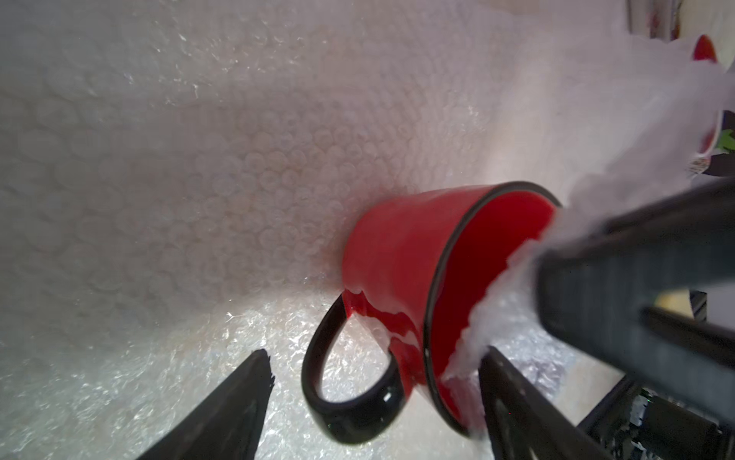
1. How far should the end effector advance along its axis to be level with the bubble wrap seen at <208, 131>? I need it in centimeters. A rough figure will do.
6
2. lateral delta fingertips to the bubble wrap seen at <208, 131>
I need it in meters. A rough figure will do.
0.08 to the left
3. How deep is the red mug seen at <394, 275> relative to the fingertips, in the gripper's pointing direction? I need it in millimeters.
15
